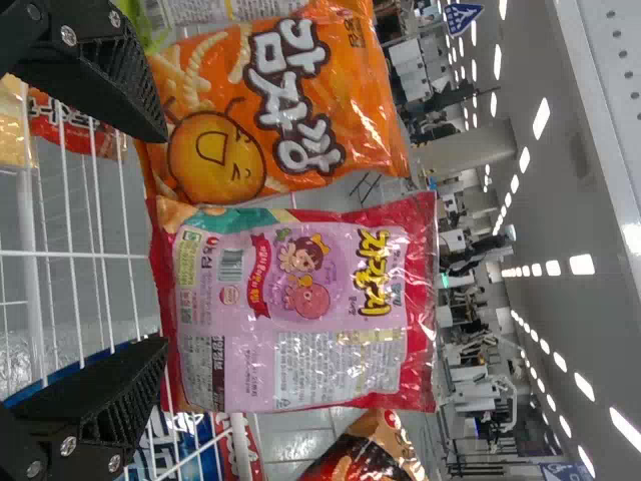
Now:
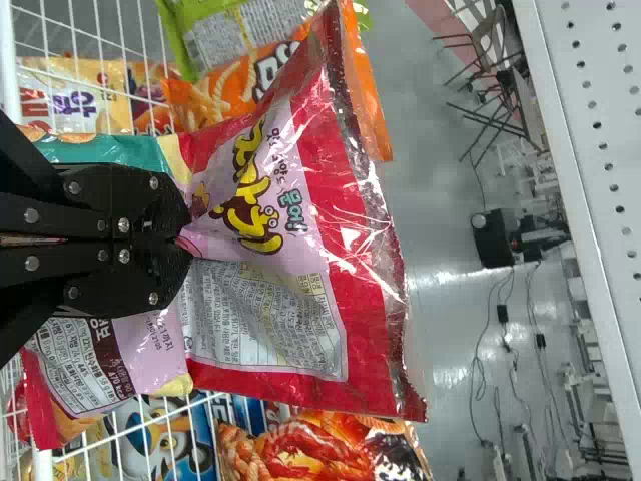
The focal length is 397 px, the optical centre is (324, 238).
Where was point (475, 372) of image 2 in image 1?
hidden
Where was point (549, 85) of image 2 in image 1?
[597, 103]
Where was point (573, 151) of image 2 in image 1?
[624, 172]
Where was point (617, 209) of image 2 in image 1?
out of view
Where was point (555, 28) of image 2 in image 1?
[601, 46]
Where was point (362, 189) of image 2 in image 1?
moved
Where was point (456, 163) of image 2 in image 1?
[345, 197]
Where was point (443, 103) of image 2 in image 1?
hidden
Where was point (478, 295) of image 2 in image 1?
hidden
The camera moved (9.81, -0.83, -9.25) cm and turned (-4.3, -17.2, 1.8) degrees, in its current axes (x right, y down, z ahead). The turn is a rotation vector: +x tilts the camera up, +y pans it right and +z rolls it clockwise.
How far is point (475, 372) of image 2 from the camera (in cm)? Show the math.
In image 1: hidden, so can't triangulate
Depth ≈ 352.9 cm
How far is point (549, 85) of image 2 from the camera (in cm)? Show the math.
In image 1: (597, 103)
Lens distortion: small
Corrected for the turn = (597, 103) rotated by (4.3, 17.2, -1.8) degrees = (837, 2)
Disparity in x = 837 - 549 = 288 px
Pixels from centre = 837 - 324 = 513 px
Depth = (focal length * move right - pixels from centre * move ahead) / disparity = (397 * 9.81 - 513 * (-9.25)) / 288 = (3894.57 - (-4745.25)) / 288 = 8639.82 / 288 = 30.0 cm
